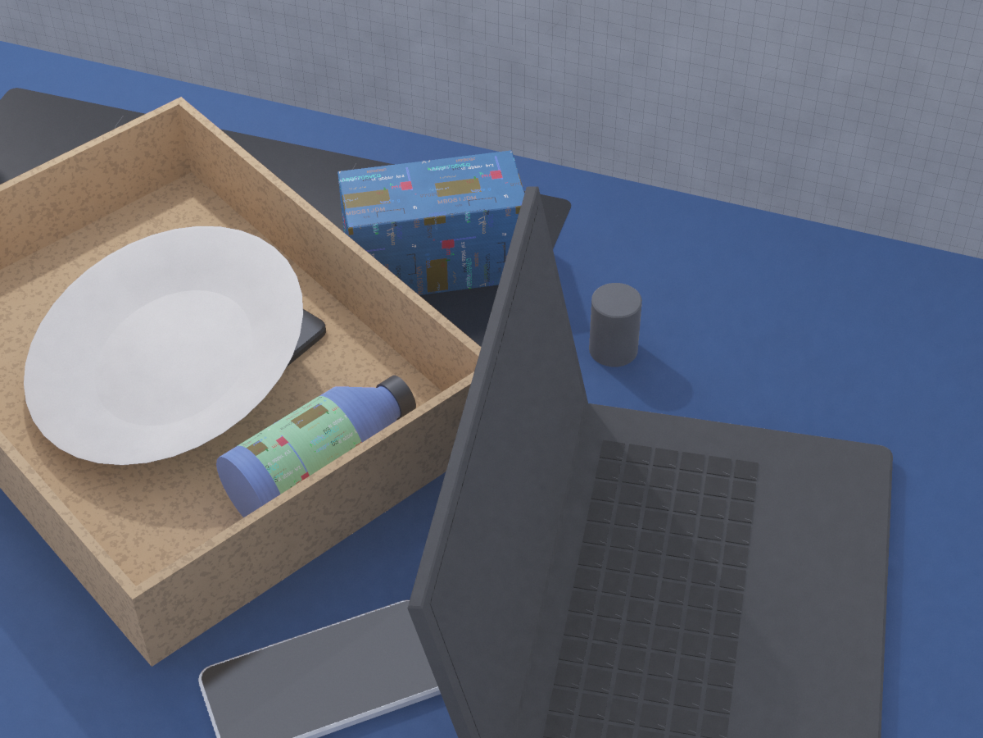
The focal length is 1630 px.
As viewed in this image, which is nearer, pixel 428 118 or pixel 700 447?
pixel 700 447

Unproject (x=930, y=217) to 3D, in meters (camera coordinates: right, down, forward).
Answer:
(0.444, -0.153, 1.652)

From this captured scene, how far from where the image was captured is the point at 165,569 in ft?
3.33

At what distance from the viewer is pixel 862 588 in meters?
1.08

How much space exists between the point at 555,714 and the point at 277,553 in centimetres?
21.4

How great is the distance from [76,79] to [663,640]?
2.567ft

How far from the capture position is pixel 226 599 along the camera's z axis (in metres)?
1.07

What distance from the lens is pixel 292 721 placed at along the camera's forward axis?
1.02 meters

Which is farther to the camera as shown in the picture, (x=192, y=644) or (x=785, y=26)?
(x=785, y=26)

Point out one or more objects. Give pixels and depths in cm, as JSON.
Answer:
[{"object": "phone", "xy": [321, 679], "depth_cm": 103.9}, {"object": "cylinder", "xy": [614, 324], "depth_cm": 120.0}]

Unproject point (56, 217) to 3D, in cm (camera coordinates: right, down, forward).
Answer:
(-35.1, -12.2, 131.5)

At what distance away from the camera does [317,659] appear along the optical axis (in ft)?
3.44

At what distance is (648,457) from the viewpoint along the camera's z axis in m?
1.16

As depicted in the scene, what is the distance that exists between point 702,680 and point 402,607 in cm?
20.1

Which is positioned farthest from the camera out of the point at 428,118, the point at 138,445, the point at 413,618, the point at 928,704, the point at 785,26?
the point at 428,118

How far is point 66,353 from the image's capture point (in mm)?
1226

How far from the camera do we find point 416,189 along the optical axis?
1252 millimetres

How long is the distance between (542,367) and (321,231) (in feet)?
0.85
